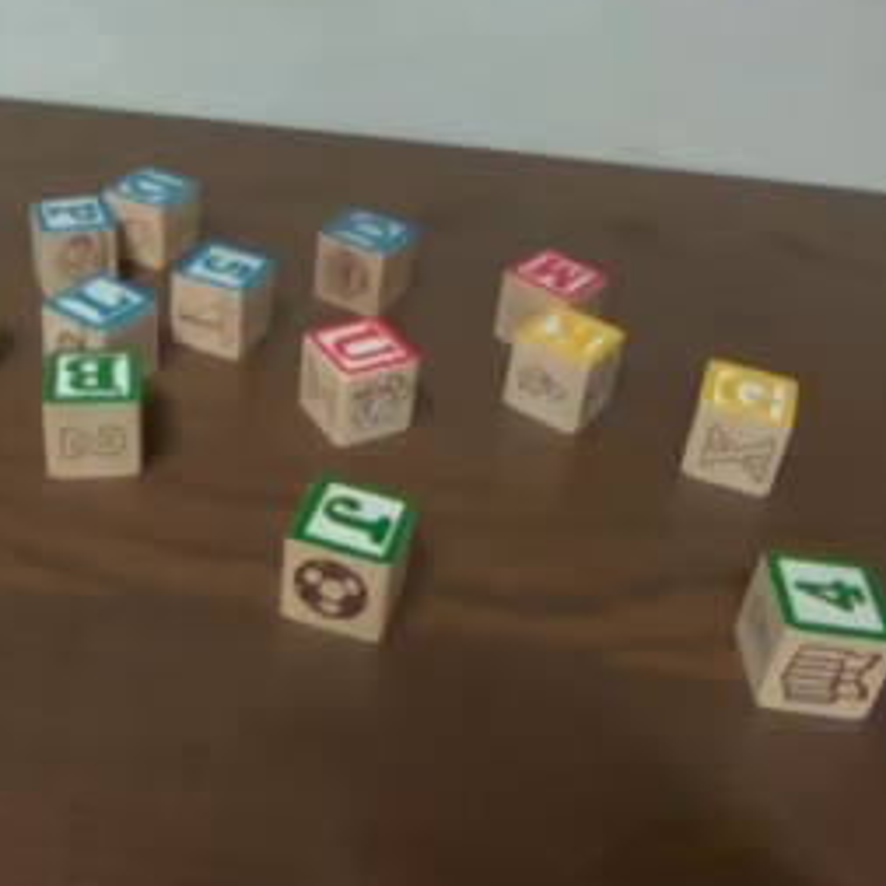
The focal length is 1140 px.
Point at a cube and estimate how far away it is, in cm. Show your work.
Position in the image: (348, 541)
Edges: (326, 630), (364, 488)
Span in the image = √((364 − 326)² + (630 − 488)²) = 147 px
Real span ≈ 4.1 cm
Distance from the camera = focal length × real span ÷ span in the image = 1140 × 4.1 ÷ 147 = 31.8 cm
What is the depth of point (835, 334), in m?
0.480
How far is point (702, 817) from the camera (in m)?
0.278
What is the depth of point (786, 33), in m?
0.573
